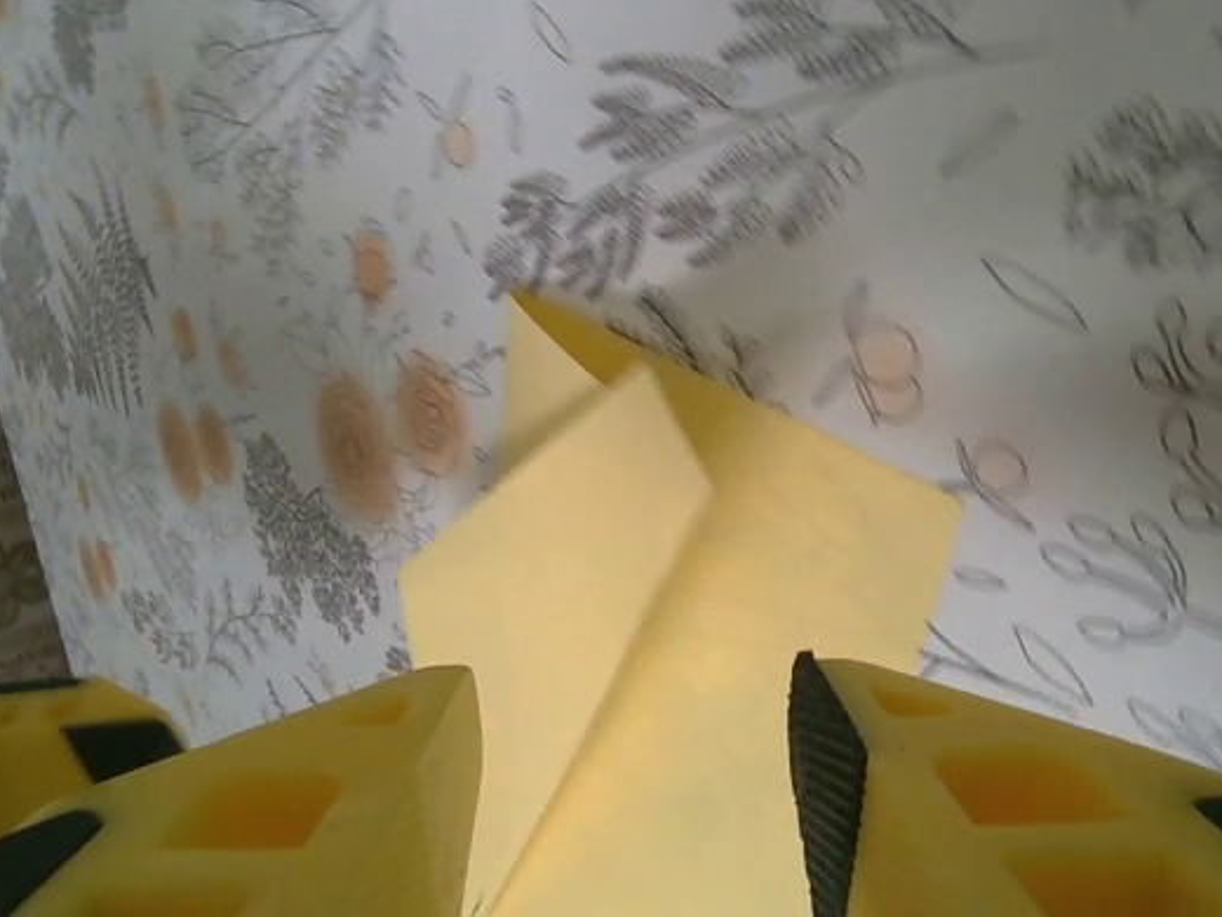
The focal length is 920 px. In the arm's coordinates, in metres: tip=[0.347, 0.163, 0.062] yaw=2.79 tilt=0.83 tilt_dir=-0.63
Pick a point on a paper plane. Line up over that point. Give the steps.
Paper plane: pixel (670, 565)
Where the gripper would land: (903, 544)
Offset right in the picture ≈ -0.038 m
Offset up in the picture ≈ -0.014 m
Picture right, in the arm's axes = (cos(yaw), sin(yaw)) = (cos(2.79), sin(2.79)) = (-0.939, 0.344)
Picture up, in the arm's axes = (-sin(yaw), cos(yaw)) = (-0.344, -0.939)
Move = offset right * picture right + offset up * picture up = -0.038 * (-0.939, 0.344) + (-0.014) * (-0.344, -0.939) = (0.040, 0.000) m
Target = tip + move = (0.347, 0.163) + (0.040, 0.000) = (0.387, 0.163) m
Length of the move = sqrt(0.040^2 + 0.000^2) = 0.040 m
Lined up to begin with (within 0.02 m)? 0.040 >= 0.02, so no
